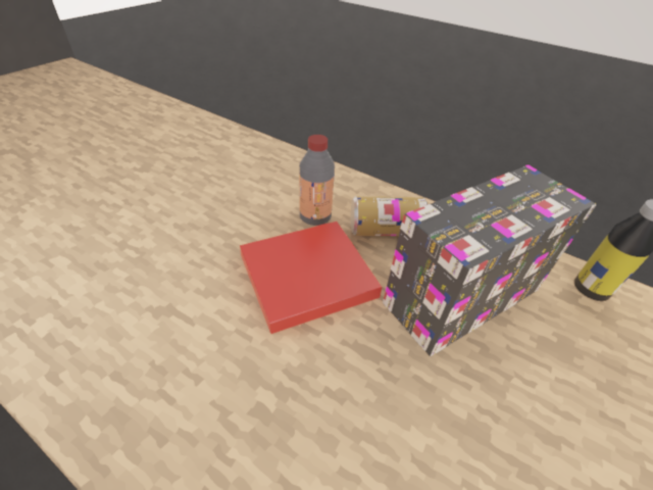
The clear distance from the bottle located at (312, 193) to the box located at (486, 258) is 8 inches.
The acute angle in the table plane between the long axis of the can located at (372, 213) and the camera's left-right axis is 2 degrees.
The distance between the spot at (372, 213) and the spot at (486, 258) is 10 inches.
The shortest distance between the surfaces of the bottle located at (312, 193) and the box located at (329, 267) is 1 inch.
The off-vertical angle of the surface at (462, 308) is 0 degrees.
